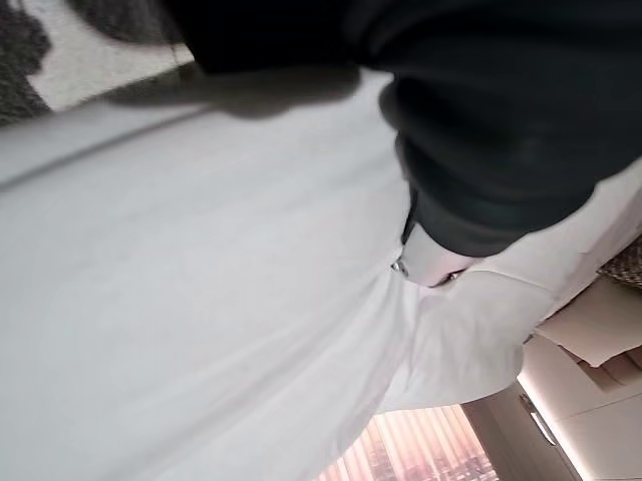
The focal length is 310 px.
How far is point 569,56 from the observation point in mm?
77

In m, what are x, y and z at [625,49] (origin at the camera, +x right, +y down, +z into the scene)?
(0.069, -0.048, 0.071)

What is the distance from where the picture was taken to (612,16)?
0.218 ft

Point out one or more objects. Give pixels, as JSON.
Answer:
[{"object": "white cloth", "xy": [202, 330]}]

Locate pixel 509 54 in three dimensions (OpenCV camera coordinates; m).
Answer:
(0.047, -0.053, 0.082)

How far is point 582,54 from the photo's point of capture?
75 millimetres

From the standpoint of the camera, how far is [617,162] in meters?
0.103

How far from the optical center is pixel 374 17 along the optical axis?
75mm

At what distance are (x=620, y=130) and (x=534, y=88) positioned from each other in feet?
0.099

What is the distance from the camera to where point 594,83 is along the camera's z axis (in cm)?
8.0

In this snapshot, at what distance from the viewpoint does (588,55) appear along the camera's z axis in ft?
0.246

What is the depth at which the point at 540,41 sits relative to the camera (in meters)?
0.077

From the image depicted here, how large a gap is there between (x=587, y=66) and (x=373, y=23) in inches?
2.11
